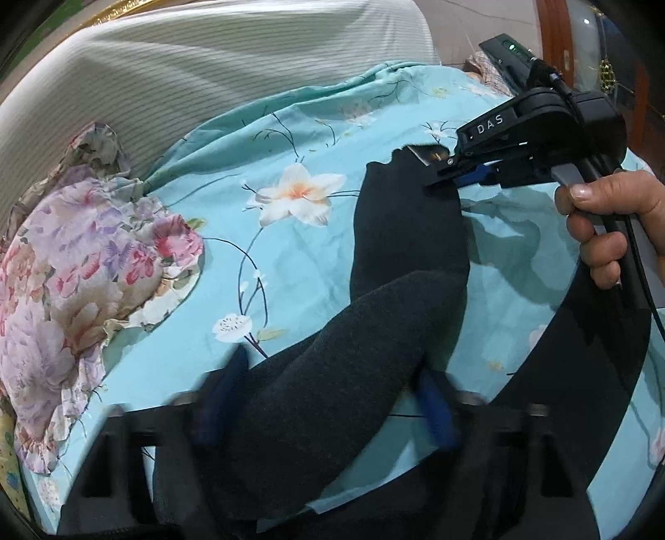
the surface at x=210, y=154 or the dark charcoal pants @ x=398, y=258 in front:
dark charcoal pants @ x=398, y=258
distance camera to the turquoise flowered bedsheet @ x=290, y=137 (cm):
33.2
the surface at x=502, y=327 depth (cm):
14.7
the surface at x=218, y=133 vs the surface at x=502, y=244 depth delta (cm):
13.3
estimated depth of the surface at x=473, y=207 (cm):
21.1
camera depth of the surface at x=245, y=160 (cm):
31.8
